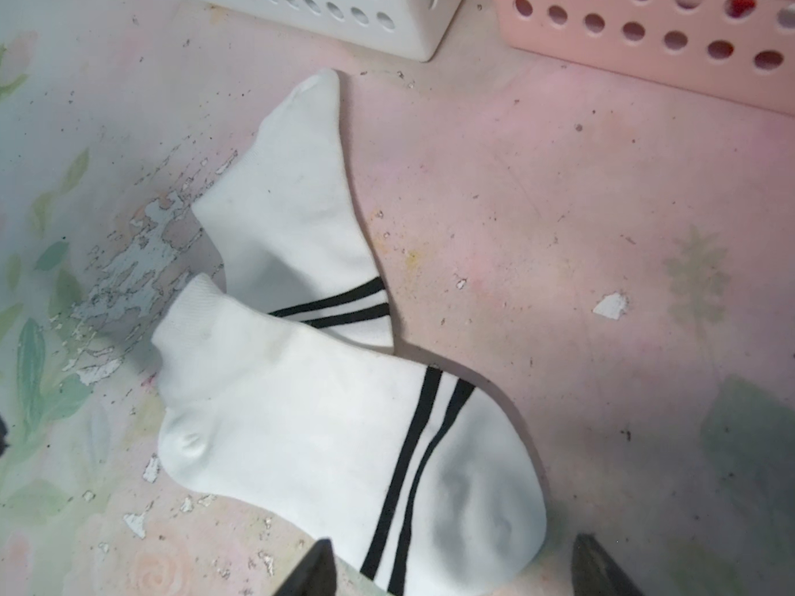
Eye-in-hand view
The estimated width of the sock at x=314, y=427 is 7.8 cm.
